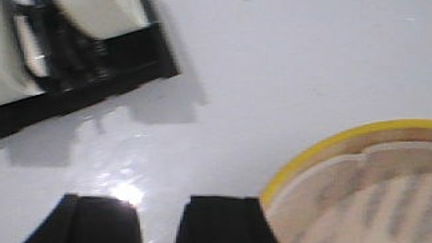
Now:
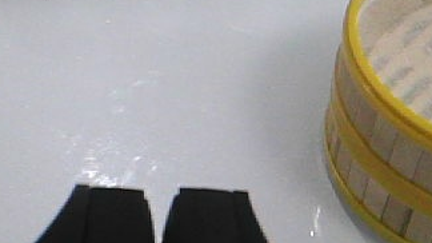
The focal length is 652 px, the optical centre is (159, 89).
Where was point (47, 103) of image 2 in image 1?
out of view
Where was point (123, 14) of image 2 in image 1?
[0, 209]
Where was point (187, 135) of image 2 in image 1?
out of view
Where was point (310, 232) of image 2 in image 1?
out of view
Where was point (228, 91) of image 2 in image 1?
out of view
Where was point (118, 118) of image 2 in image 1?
out of view
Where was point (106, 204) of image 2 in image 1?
on the gripper
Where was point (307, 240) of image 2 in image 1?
out of view
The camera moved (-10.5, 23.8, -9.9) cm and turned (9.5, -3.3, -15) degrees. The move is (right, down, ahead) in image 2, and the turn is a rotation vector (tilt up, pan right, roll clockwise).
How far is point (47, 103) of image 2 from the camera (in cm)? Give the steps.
In image 1: out of view, so can't triangulate
Depth by eye ~ 58.5 cm
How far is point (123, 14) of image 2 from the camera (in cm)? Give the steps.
In image 1: (0, 209)
Lens distortion: small
Without the rotation = (0, 209) rotated by (-9.5, 3.3, 15) degrees = (-7, 279)
Parallax in y = 279 - 14 = 265 px
Pixels from centre = 279 - 89 = 190 px
Depth = (focal length * move down - pixels from centre * move ahead) / parallax = (652 * 23.8 - 190 * (-9.9)) / 265 = (15517.6 - (-1881)) / 265 = 17398.6 / 265 = 65.7 cm
